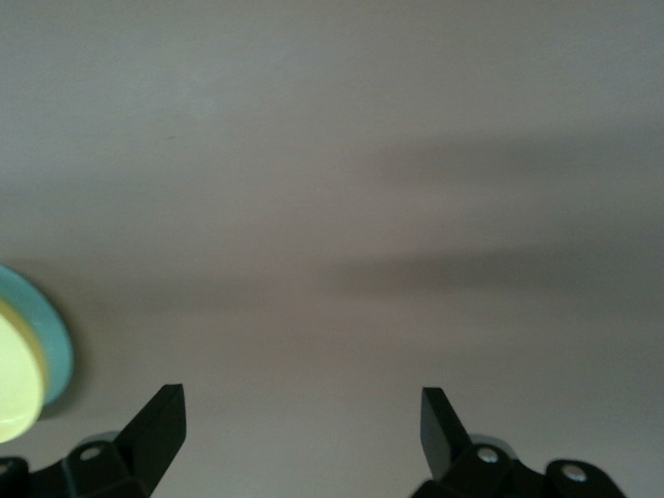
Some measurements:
Is the distance from the camera to the spot at (x=636, y=38) greater than the distance to the yellow plate? It may not be in the frame, in which case answer "null". Answer: no
I need the actual distance from the spot at (x=284, y=462) to the spot at (x=302, y=241), not the on-screen one. [m] Just the number. Answer: 0.244
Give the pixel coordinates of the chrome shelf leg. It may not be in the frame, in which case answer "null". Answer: null
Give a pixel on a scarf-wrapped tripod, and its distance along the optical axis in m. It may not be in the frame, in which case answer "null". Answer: null
Depth estimate for the spot at (x=168, y=184), please. [m] Just the number. Answer: 0.331
